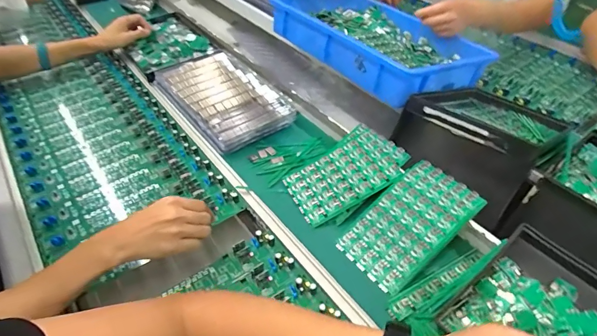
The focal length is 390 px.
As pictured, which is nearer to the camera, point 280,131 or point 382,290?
point 382,290

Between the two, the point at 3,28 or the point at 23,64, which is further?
the point at 3,28

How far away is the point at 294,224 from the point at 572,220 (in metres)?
0.395

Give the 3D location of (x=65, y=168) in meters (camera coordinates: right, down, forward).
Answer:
(-0.419, 0.000, 0.702)

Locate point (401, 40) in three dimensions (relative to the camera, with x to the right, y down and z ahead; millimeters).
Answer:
(240, -299, 912)

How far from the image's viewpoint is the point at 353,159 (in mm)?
632

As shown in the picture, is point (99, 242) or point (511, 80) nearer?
point (99, 242)

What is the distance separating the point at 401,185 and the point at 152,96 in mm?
567

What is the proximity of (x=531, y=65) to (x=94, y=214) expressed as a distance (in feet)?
3.178

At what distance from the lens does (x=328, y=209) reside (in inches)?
23.31

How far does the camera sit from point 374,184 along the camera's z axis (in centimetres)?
59.5

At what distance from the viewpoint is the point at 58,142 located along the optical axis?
75.5 centimetres

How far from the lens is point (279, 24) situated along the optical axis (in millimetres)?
884

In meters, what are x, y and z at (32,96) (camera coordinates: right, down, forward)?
(-0.600, -0.162, 0.878)

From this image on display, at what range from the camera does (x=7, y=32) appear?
1093 mm

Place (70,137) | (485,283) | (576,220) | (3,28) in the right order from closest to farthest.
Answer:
1. (485,283)
2. (576,220)
3. (70,137)
4. (3,28)

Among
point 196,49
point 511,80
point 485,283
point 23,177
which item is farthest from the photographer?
point 196,49

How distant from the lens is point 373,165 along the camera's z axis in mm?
617

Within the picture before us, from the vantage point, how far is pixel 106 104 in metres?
0.828

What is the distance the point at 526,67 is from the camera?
907 mm

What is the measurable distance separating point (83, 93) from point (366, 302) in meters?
0.766

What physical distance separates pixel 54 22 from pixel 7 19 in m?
0.113

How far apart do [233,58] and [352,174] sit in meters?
0.442
